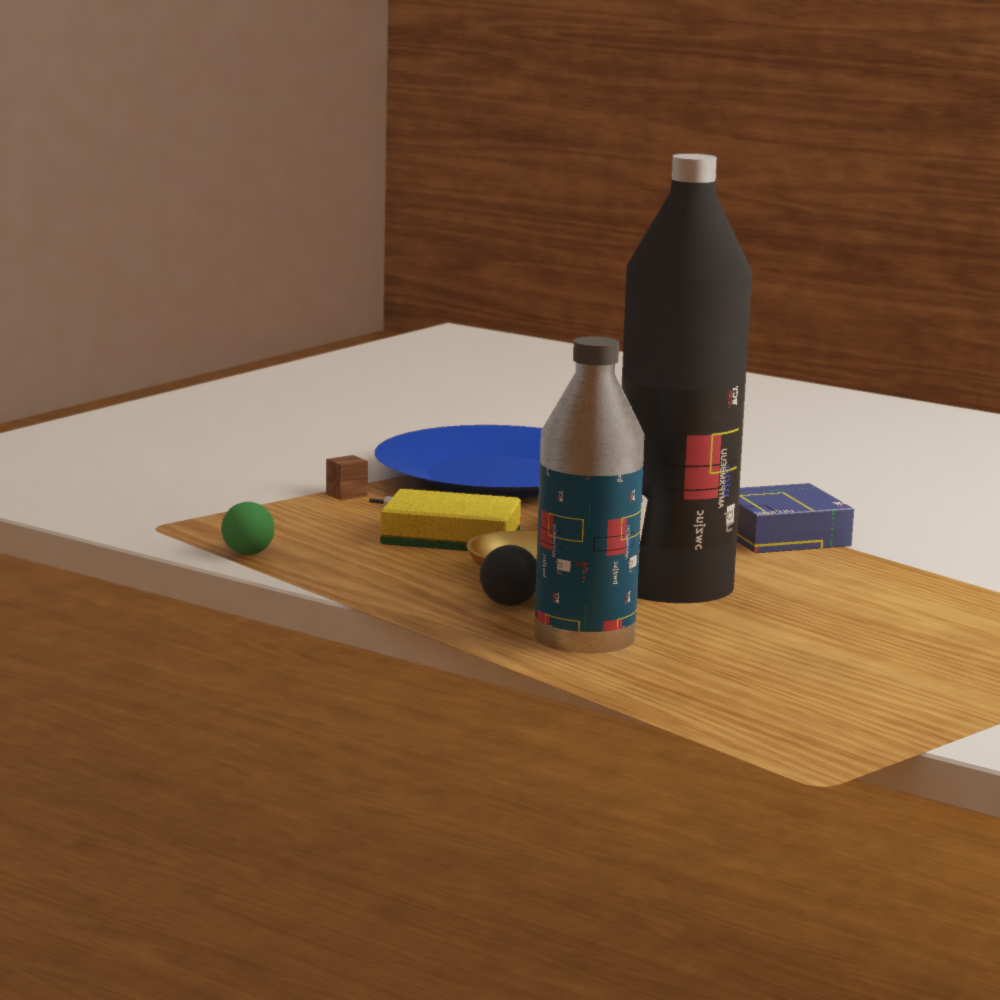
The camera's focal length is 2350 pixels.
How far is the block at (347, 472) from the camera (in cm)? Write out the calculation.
Real size ≈ 3.5 cm
Edge pixels: (347, 456), (347, 499)
Apparent size = 499 - 456 = 43 px
Distance = focal length × real size / apparent size = 2350 × 3.5 / 43 = 191.3 cm
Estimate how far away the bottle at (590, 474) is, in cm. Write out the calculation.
Real size ≈ 20.9 cm
Edge pixels: (583, 652), (596, 337)
Apparent size = √((596 - 583)² + (652 - 337)²) = 315 px
Distance = focal length × real size / apparent size = 2350 × 20.9 / 315 = 155.9 cm
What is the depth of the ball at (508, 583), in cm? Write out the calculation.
Real size ≈ 4.2 cm
Edge pixels: (508, 545), (508, 605)
Apparent size = 605 - 545 = 60 px
Distance = focal length × real size / apparent size = 2350 × 4.2 / 60 = 164.5 cm
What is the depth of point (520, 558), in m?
1.634
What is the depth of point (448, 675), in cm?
340.6
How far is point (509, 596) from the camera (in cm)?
163.5
